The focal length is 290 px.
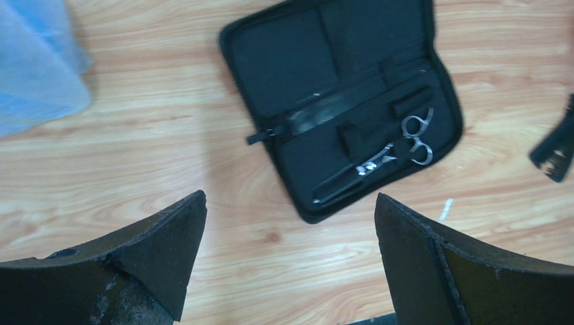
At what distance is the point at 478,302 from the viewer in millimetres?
67

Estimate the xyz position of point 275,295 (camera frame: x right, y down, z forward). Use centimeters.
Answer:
(-1.8, 14.0, 31.4)

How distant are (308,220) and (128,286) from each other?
0.792 ft

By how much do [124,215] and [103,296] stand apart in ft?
0.81

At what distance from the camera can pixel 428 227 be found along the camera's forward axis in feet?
0.32

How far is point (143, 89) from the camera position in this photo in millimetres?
279

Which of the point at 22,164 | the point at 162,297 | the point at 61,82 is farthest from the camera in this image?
the point at 22,164

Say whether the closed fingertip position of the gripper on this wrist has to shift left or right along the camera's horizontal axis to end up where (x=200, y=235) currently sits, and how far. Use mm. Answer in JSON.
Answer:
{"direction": "left", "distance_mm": 43}

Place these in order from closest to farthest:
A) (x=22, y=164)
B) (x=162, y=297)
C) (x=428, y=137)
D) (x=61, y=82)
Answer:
1. (x=162, y=297)
2. (x=61, y=82)
3. (x=22, y=164)
4. (x=428, y=137)

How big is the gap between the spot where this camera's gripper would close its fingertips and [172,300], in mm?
68

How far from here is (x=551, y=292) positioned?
0.05 meters

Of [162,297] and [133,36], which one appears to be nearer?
[162,297]

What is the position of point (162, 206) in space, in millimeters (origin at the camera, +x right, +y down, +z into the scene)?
(-128, 41, 287)

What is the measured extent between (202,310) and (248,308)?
4.8 cm

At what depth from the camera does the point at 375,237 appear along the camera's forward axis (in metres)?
0.33

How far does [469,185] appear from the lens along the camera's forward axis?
13.96 inches

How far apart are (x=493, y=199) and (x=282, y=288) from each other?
11.05 inches

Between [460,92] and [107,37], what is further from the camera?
[460,92]

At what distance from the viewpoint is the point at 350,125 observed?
31.3cm

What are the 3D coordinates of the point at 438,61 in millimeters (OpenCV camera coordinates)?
(166, -117, 328)

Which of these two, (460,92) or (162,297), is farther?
(460,92)

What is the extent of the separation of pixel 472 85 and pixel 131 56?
376mm

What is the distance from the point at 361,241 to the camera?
0.33m

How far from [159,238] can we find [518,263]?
0.10 meters

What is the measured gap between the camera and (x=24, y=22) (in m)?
0.20

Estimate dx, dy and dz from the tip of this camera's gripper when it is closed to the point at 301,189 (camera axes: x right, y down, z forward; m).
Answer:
(0.011, 0.008, 0.159)

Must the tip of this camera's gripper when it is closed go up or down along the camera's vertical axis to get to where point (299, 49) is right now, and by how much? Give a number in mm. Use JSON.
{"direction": "up", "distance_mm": 130}
